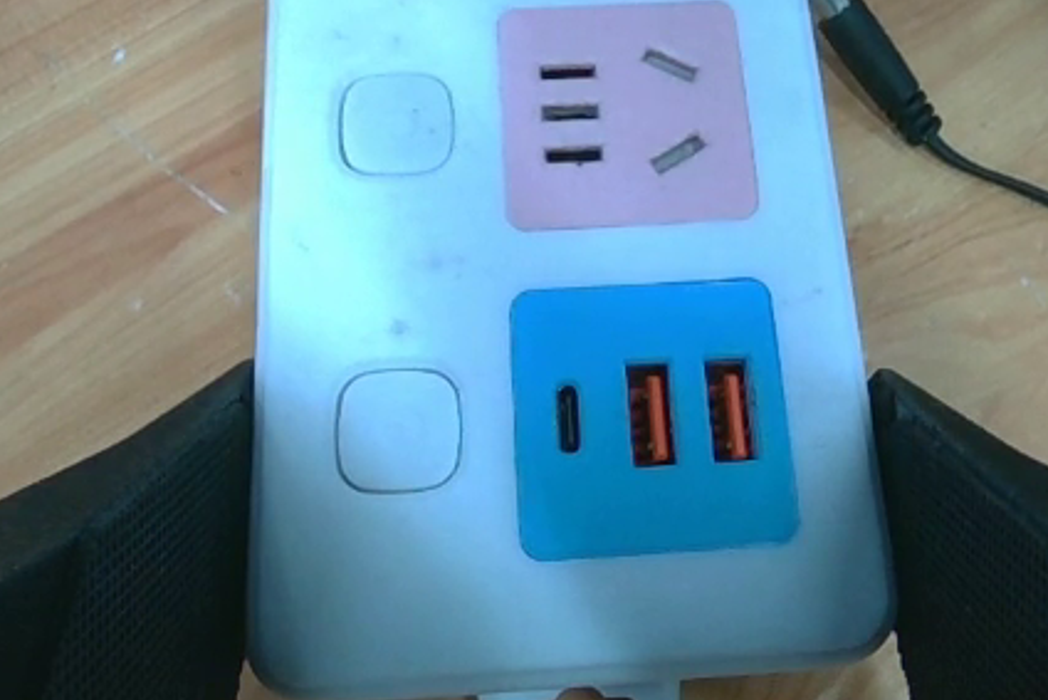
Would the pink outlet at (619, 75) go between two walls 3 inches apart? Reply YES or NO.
YES.
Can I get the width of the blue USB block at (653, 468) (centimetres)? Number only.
3.3
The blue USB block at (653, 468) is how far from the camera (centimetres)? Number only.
12.9
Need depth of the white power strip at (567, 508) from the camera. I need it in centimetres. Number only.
12.8
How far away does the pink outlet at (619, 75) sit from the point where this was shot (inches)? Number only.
5.8
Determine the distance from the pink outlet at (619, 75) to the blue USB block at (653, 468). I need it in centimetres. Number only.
5.4
